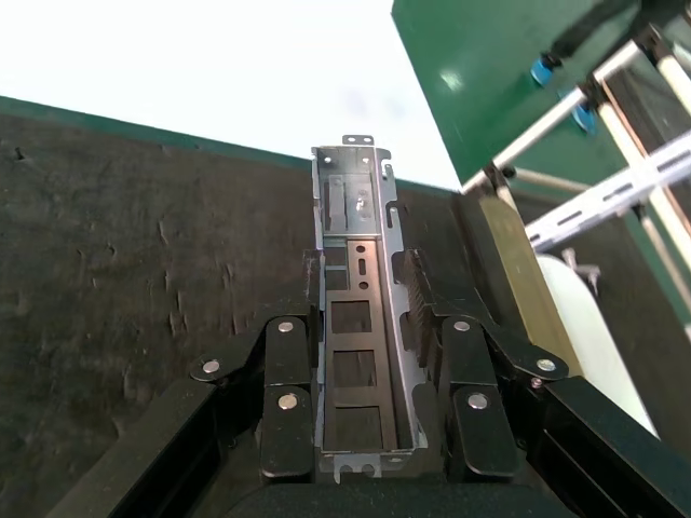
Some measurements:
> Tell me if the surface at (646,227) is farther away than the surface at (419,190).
yes
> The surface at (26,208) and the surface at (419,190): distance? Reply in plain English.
0.228 meters or so.
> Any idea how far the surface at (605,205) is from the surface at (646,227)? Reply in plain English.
Somewhere around 1.229 meters.
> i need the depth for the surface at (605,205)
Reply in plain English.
0.433 meters.
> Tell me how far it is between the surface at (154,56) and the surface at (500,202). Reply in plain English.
My estimate is 0.292 meters.
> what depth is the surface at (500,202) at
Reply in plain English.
That's 0.353 meters.
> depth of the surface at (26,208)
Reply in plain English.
0.182 meters, roughly.
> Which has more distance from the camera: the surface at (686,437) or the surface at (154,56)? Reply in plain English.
I think the surface at (686,437).
